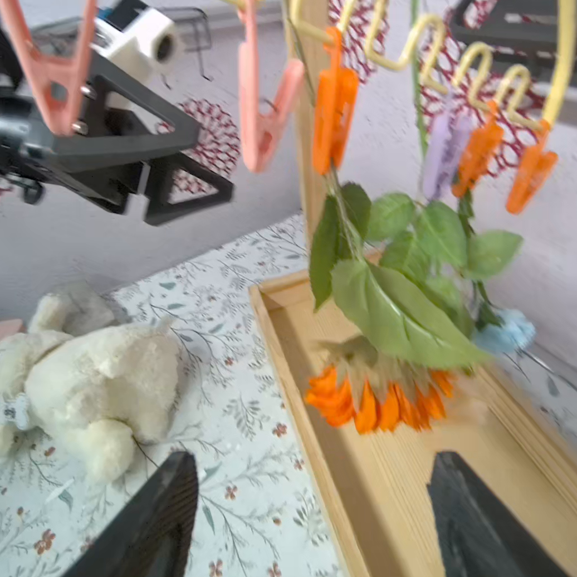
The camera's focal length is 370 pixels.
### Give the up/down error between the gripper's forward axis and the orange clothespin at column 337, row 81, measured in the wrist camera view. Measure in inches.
3.1 inches up

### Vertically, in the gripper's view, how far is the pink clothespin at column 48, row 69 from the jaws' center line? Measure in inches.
3.4 inches up

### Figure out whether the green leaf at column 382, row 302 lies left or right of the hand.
right

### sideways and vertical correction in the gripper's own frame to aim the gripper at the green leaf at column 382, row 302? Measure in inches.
1.6 inches right, then 1.3 inches down

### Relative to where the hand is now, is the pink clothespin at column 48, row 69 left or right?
left

